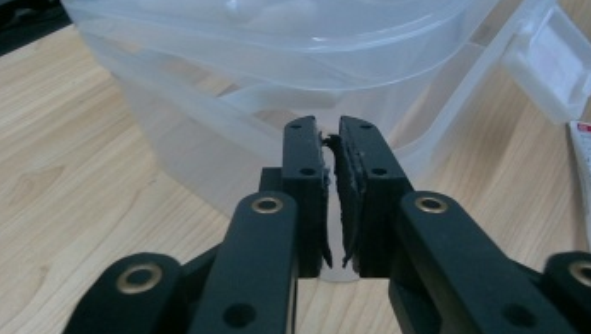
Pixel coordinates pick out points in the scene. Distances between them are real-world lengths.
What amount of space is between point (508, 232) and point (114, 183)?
0.809 feet

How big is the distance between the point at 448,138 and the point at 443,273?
222mm

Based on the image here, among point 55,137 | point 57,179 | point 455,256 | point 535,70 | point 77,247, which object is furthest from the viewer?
point 55,137

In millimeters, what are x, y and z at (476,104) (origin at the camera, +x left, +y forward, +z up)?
(-140, 282, 48)

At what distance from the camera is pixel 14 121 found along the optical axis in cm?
29.0

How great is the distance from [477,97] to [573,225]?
0.118 metres

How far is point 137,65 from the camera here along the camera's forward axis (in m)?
0.174

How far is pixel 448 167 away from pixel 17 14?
2.135 meters

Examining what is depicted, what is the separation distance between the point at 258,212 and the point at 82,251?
0.612 ft

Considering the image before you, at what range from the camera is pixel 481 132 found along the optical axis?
10.36 inches

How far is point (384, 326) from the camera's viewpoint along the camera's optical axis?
0.183 m

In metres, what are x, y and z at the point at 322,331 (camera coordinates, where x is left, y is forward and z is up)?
(-0.013, 0.183, -0.080)

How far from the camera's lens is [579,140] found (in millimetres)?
244

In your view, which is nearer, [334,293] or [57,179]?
[334,293]

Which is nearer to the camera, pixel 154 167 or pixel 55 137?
pixel 154 167

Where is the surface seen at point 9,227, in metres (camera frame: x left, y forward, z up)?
(0.175, 0.228, -0.037)

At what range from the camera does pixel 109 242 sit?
0.715ft

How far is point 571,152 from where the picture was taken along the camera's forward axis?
248mm

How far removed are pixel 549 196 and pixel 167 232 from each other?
23.4cm

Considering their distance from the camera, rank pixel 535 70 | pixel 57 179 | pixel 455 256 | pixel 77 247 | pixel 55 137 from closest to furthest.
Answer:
pixel 455 256 → pixel 535 70 → pixel 77 247 → pixel 57 179 → pixel 55 137

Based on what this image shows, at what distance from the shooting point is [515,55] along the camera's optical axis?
171 mm

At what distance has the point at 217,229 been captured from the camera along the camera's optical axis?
8.70 inches

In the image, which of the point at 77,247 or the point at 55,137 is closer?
the point at 77,247
